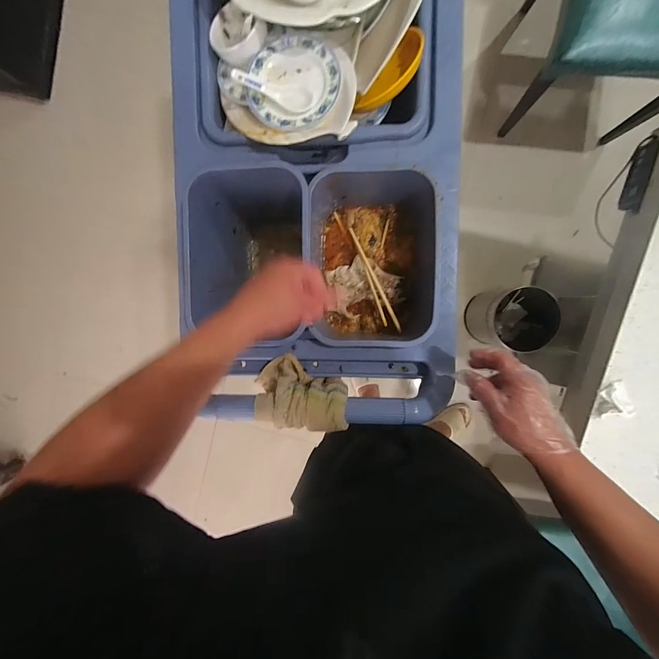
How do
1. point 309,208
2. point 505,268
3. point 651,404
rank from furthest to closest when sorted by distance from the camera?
point 505,268, point 651,404, point 309,208

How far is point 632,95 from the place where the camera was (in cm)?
112.2

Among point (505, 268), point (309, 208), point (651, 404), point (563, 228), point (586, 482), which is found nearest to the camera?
point (586, 482)

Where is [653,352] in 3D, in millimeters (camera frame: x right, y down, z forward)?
(613, 43, 597)

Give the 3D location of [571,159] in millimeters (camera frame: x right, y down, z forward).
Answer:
(982, -690, 1285)

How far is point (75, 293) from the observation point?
1.648 metres

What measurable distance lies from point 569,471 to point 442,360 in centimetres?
21.8

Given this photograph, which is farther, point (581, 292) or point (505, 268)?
point (505, 268)

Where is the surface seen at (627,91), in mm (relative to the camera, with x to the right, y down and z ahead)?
(1069, -855, 1134)

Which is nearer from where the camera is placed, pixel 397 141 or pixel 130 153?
pixel 397 141

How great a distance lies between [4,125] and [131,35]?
0.694 meters

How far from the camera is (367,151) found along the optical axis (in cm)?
52.0

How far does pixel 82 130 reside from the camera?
1501 mm

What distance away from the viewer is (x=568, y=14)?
0.859m

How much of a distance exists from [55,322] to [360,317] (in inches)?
68.89

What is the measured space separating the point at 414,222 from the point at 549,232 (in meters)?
1.156

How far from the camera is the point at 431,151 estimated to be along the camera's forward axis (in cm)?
50.6

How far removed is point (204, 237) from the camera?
1.845ft

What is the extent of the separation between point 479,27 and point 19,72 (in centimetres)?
191.4

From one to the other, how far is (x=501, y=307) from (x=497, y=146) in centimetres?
68.3

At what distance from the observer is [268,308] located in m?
0.339

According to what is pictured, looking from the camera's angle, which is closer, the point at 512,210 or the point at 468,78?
the point at 468,78

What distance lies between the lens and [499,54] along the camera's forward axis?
1255 mm
